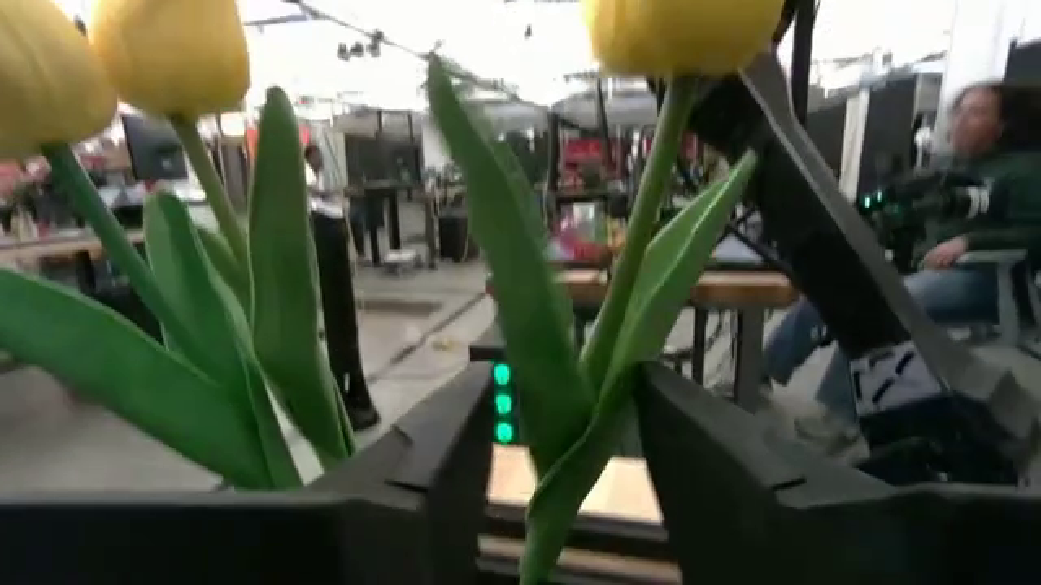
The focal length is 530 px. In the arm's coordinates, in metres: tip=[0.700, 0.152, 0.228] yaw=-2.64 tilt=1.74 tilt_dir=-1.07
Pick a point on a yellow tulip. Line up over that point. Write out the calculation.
Yellow tulip: at (168, 43)
Going straight down, the gripper lands at: (573, 410)
Offset right in the picture ≈ -0.081 m
Offset up in the picture ≈ 0.011 m
Picture right, in the arm's axes = (cos(yaw), sin(yaw)) = (cos(-2.64), sin(-2.64)) = (-0.877, -0.481)
Picture up, in the arm's axes = (-sin(yaw), cos(yaw)) = (0.481, -0.877)
Move = offset right × picture right + offset up × picture up = -0.081 × (-0.877, -0.481) + 0.011 × (0.481, -0.877) = (0.076, 0.029) m
New position = tip + move = (0.700, 0.152) + (0.076, 0.029) = (0.776, 0.181) m
Length of the move = √(0.076² + 0.029²) = 0.081 m
Lined up before moving (within 0.02 m)? 0.081 ≥ 0.02, so no
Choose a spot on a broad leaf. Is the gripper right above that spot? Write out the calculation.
Broad leaf: at (67, 333)
Going straight down, the gripper lands at: (573, 410)
Offset right in the picture ≈ -0.091 m
Offset up in the picture ≈ -0.015 m, after correcting for the viewing angle (in raw pixels, the point is above the landing spot)
Picture right, in the arm's axes = (cos(yaw), sin(yaw)) = (cos(-2.64), sin(-2.64)) = (-0.877, -0.481)
Picture up, in the arm's axes = (-sin(yaw), cos(yaw)) = (0.481, -0.877)
Move = offset right × picture right + offset up × picture up = -0.091 × (-0.877, -0.481) + (-0.015) × (0.481, -0.877) = (0.073, 0.057) m
New position = tip + move = (0.700, 0.152) + (0.073, 0.057) = (0.773, 0.209) m
Length of the move = √(0.073² + 0.057²) = 0.093 m
Lined up (within 0.02 m)? 0.093 ≥ 0.02, so no
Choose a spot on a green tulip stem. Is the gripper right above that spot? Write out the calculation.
Green tulip stem: at (186, 129)
Going straight down, the gripper lands at: (573, 410)
Offset right in the picture ≈ -0.084 m
Offset up in the picture ≈ 0.018 m
Picture right, in the arm's axes = (cos(yaw), sin(yaw)) = (cos(-2.64), sin(-2.64)) = (-0.877, -0.481)
Picture up, in the arm's axes = (-sin(yaw), cos(yaw)) = (0.481, -0.877)
Move = offset right × picture right + offset up × picture up = -0.084 × (-0.877, -0.481) + 0.018 × (0.481, -0.877) = (0.082, 0.025) m
New position = tip + move = (0.700, 0.152) + (0.082, 0.025) = (0.782, 0.177) m
Length of the move = √(0.082² + 0.025²) = 0.086 m
Lined up (within 0.02 m)? 0.086 ≥ 0.02, so no
